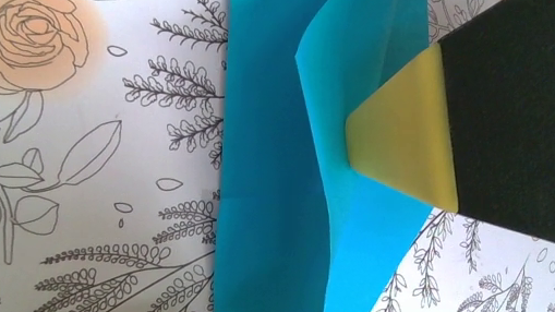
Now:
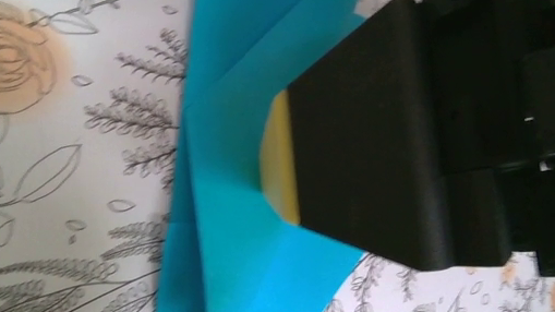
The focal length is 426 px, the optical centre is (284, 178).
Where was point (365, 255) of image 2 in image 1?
[427, 225]
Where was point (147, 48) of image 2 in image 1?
[183, 12]
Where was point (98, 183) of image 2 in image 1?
[143, 161]
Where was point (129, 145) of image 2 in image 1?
[172, 118]
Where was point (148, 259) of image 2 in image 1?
[202, 240]
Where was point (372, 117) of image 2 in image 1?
moved
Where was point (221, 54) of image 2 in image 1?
[261, 14]
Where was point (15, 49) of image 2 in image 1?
[45, 20]
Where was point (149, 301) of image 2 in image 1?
[206, 285]
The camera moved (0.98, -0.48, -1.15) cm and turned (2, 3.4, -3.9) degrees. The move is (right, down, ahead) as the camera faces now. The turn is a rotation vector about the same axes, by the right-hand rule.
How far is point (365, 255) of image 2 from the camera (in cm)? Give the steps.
Same point in image 1: (427, 225)
Lens distortion: small
Corrected for the turn = (427, 225) rotated by (-2, -3.4, 3.9) degrees = (396, 248)
Parallax in x = 396 - 365 = 31 px
Pixels from centre = 396 - 284 = 112 px
Depth = (focal length · move right - pixels from centre · move ahead) / parallax = (426 · 0.98 - 112 · (-1.15)) / 31 = (417.48 - (-128.8)) / 31 = 546.28 / 31 = 17.6 cm
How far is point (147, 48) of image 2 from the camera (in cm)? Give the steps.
Same point in image 1: (183, 12)
Lens distortion: small
Corrected for the turn = (183, 12) rotated by (-2, -3.4, 3.9) degrees = (169, 19)
Parallax in y = 19 - 48 = -29 px
Pixels from centre = 19 - 178 = -159 px
Depth = (focal length · move down - pixels from centre · move ahead) / parallax = (426 · (-0.48) - (-159) · (-1.15)) / (-29) = (-204.48 - 182.85) / (-29) = -387.33 / (-29) = 13.4 cm
